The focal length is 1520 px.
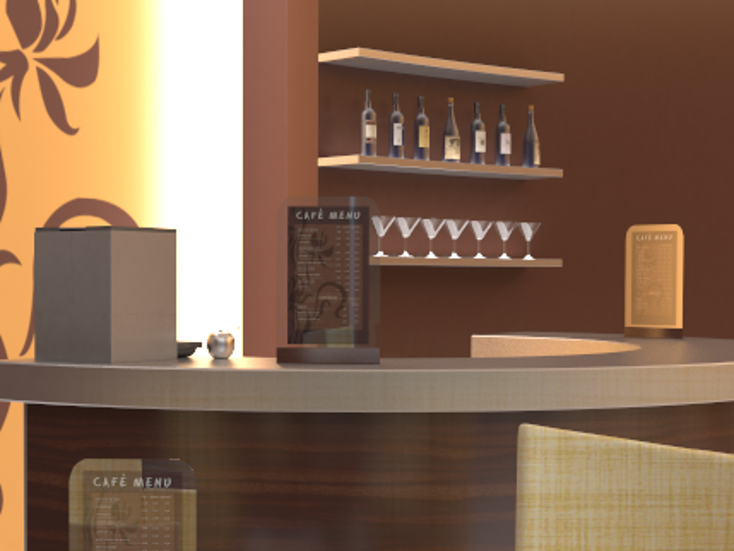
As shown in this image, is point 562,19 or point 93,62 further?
point 562,19

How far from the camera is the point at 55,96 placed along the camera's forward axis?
637 centimetres

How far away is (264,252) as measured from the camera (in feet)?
25.4

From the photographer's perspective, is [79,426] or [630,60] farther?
[630,60]

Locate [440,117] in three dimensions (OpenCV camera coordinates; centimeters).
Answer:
(34, -73, 703)

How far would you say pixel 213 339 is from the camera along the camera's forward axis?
3.97m

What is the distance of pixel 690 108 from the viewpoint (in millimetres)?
7875

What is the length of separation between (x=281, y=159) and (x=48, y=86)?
162 cm

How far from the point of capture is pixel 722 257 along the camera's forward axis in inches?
314

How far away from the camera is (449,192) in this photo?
7.07 m

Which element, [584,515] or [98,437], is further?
[98,437]

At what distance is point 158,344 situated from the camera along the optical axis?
3.89 metres

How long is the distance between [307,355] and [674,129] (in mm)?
4514

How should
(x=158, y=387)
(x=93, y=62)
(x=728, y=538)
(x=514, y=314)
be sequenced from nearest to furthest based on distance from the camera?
(x=728, y=538), (x=158, y=387), (x=93, y=62), (x=514, y=314)

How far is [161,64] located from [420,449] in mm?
3702

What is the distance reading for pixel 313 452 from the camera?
11.7ft

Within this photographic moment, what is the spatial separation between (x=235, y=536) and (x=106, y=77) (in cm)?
345

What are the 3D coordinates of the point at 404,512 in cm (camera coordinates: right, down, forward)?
(9, 56, 357)

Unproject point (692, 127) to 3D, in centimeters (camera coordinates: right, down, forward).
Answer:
(167, -76, 788)

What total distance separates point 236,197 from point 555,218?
1.56m

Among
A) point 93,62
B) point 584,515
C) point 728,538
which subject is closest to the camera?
point 728,538

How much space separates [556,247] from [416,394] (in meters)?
4.04

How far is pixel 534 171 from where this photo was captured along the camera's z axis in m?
7.05
